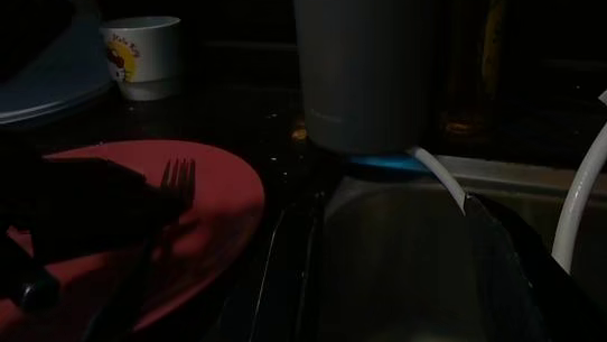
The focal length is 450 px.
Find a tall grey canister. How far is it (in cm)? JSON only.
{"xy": [358, 9], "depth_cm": 31.9}
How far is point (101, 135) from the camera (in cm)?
41.4
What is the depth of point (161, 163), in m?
0.332
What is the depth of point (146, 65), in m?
0.473
